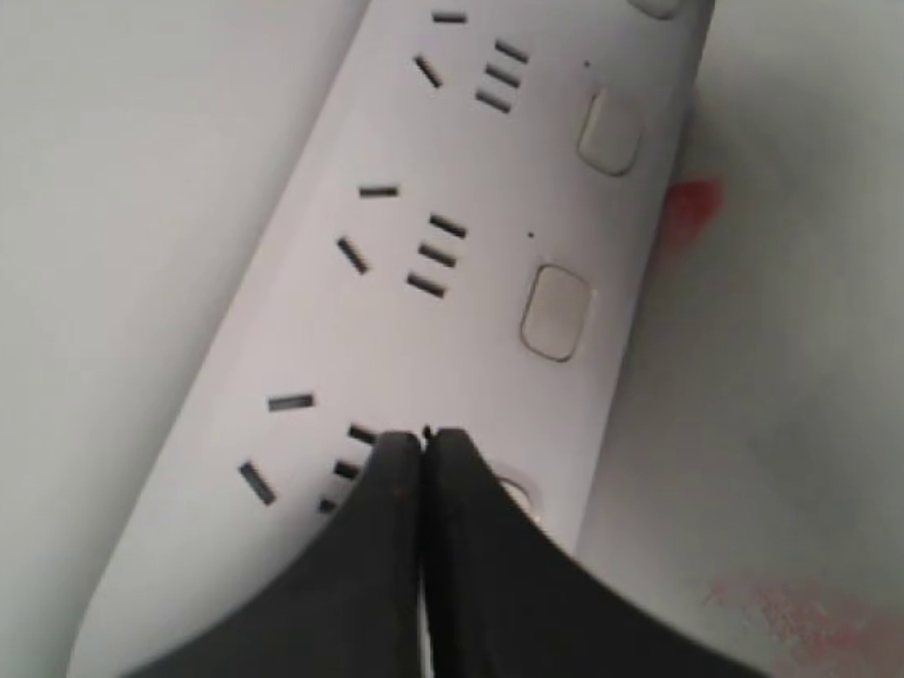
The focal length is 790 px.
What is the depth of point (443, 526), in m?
0.090
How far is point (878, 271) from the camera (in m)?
0.229
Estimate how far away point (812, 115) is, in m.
0.240
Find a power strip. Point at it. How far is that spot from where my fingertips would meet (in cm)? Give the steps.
Where the fingertips would meet: at (425, 521), depth: about 12.0 cm
Power strip: at (447, 271), depth: about 15.8 cm
Forward = object depth - fingertip depth = 15.8 - 12.0 = 3.8 cm
Right of the fingertips: about 0.5 cm
Down from the fingertips: about -3.9 cm
Total distance = sqrt(forward^2 + right^2 + down^2) = sqrt(3.8^2 + 0.5^2 + (-3.9)^2) = 5.5 cm
